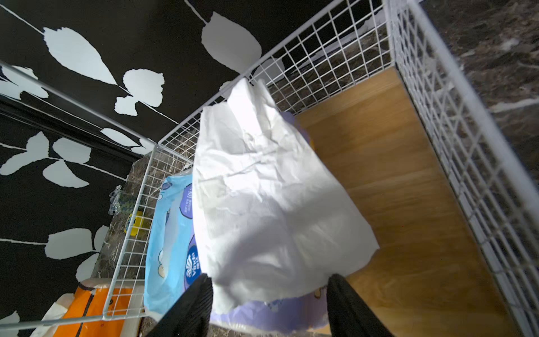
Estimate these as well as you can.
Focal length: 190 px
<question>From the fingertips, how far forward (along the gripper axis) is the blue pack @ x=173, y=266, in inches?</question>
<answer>Looks like 3 in.</answer>
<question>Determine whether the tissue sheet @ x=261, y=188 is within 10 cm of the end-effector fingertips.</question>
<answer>yes</answer>
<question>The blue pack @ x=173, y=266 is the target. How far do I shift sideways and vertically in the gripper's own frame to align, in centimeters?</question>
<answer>In the end effector's frame, pointing the fingers straight at the blue pack @ x=173, y=266 calls for a shift of 10 cm left and 7 cm down.</answer>
